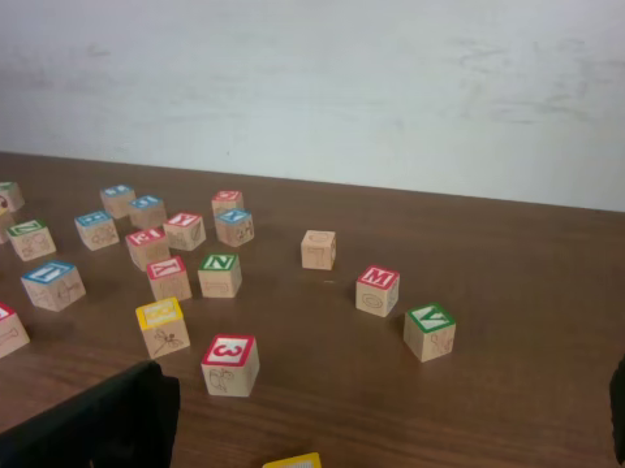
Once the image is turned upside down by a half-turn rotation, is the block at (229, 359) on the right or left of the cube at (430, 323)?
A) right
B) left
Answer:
A
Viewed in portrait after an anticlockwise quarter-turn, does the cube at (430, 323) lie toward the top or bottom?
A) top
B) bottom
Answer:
A
